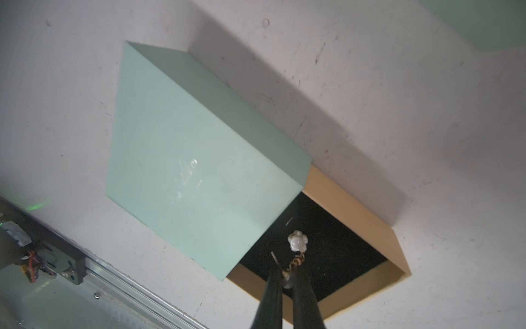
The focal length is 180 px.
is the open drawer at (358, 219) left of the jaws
No.
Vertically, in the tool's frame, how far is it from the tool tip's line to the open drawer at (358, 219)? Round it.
Up by 0.02 metres.
